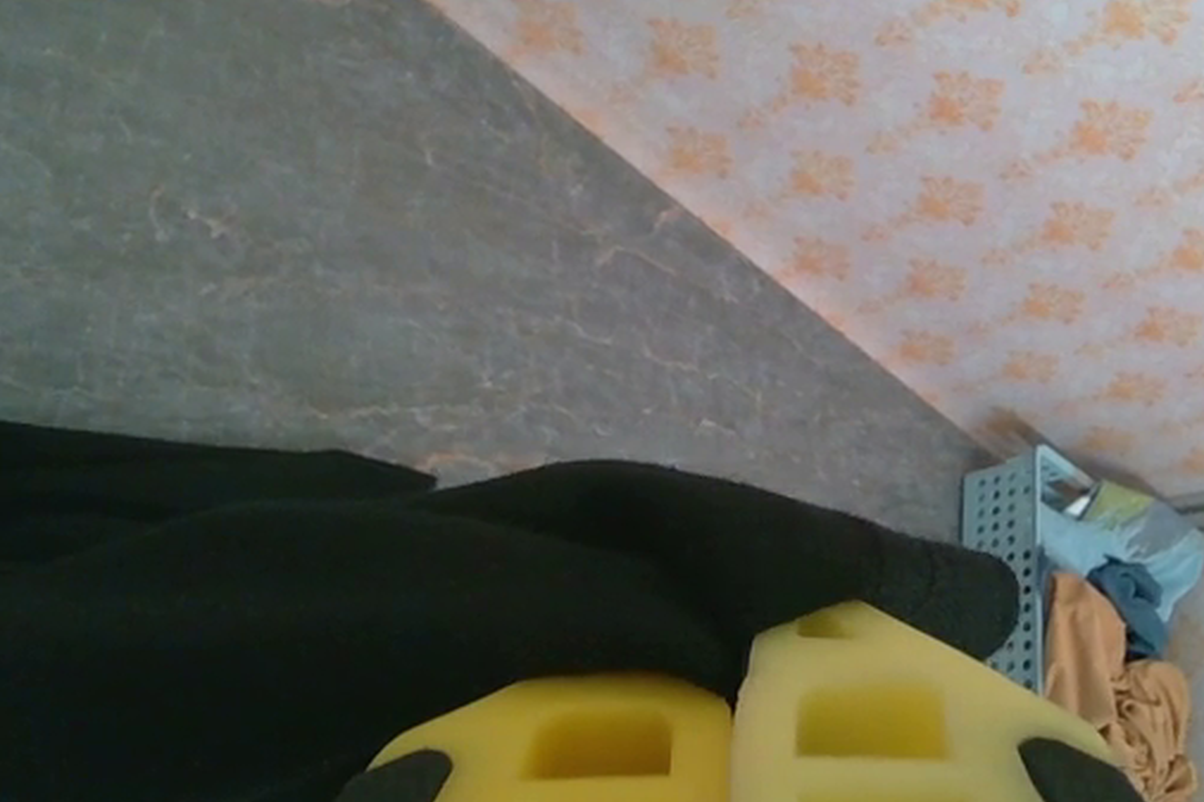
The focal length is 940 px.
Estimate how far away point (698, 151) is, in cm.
69.7
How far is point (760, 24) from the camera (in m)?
0.59
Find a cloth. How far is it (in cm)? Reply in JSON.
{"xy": [1129, 586], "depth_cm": 82.8}
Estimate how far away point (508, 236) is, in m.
0.60
